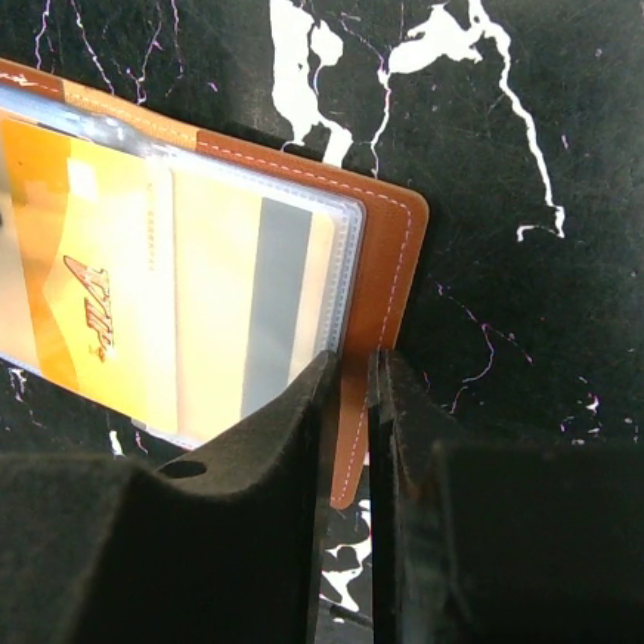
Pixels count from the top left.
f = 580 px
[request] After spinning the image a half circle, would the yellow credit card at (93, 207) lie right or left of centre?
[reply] Right
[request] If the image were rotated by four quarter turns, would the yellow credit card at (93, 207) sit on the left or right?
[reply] Left
